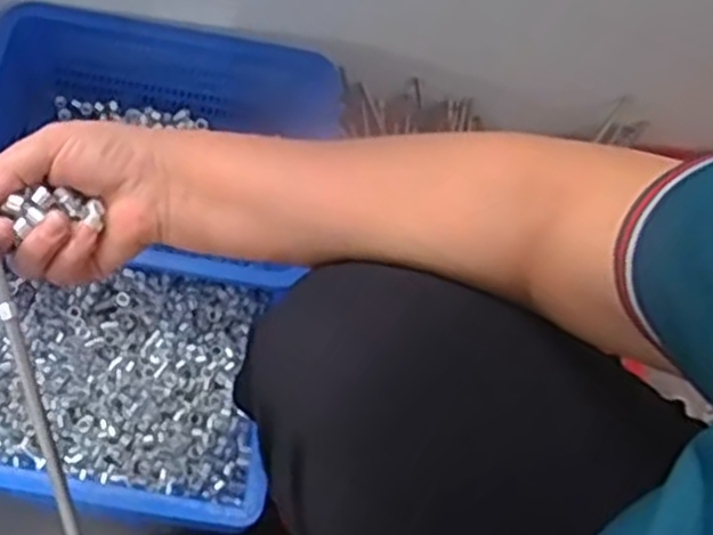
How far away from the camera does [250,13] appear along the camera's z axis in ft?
2.507

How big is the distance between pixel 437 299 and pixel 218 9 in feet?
1.453

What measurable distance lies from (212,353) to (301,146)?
32.6 cm

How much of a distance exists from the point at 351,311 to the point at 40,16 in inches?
18.96

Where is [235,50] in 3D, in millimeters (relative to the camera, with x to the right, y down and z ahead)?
(-110, -196, 761)

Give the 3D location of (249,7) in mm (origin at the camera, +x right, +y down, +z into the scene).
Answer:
(-97, -234, 760)

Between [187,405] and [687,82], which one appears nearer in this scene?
[187,405]

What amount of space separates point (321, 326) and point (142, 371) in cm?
36.2

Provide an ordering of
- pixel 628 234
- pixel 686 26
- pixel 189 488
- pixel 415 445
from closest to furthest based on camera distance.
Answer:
1. pixel 628 234
2. pixel 415 445
3. pixel 189 488
4. pixel 686 26

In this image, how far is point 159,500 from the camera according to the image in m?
0.668

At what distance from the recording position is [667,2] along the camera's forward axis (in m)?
0.778

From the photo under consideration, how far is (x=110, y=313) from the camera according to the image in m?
0.743

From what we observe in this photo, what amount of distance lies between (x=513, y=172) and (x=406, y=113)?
457 mm

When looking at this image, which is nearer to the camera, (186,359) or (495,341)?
(495,341)

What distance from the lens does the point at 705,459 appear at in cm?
28.9

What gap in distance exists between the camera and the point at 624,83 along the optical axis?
2.848 feet

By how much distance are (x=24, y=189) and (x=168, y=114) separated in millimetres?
384

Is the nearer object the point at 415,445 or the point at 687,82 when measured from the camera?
the point at 415,445

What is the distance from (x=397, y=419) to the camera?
414 millimetres

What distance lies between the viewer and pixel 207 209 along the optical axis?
0.451 metres

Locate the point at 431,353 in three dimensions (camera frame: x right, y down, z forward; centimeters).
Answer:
(3.4, 4.0, 41.6)

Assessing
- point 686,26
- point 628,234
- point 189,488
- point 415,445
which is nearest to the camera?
point 628,234

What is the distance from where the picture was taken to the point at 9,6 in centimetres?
74.0
